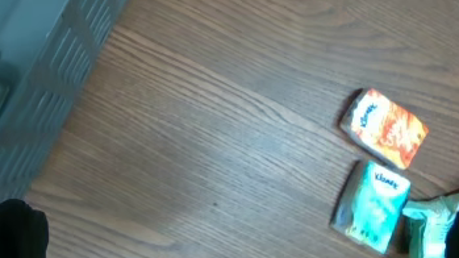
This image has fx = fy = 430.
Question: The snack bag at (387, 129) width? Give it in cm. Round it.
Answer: 5 cm

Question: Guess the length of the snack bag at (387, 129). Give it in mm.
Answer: 78 mm

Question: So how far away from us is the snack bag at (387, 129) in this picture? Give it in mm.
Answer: 422 mm

